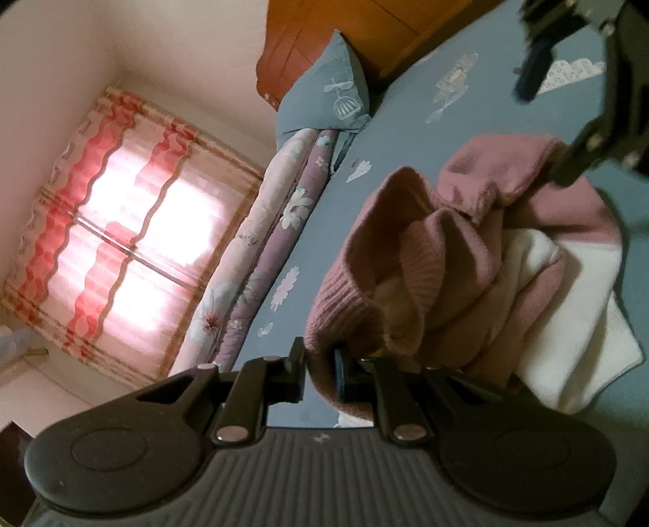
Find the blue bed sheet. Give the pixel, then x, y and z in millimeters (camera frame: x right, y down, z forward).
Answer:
(405, 134), at (197, -324, 626)

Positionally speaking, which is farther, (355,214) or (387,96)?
(387,96)

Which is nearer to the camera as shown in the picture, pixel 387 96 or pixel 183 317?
pixel 387 96

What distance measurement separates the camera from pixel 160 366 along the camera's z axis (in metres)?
2.307

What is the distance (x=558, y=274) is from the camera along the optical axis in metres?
0.177

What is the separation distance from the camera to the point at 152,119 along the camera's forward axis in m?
2.107

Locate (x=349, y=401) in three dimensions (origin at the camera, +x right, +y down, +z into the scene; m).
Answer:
(0.010, 0.044, 0.099)

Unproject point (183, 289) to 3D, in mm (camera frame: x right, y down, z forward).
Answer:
(-1135, 121, 2335)

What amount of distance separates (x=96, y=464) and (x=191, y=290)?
2540 mm

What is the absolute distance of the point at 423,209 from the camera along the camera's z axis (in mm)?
175

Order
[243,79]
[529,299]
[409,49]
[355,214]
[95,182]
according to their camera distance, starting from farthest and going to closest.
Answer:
[95,182], [243,79], [409,49], [355,214], [529,299]

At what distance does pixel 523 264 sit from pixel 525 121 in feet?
0.743

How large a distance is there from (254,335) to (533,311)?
84.8 cm

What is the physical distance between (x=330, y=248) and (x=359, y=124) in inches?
23.66

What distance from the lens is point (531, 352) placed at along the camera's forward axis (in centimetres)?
17.5

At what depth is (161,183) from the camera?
220.2 cm

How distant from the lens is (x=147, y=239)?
7.210ft

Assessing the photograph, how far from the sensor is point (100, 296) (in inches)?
81.56
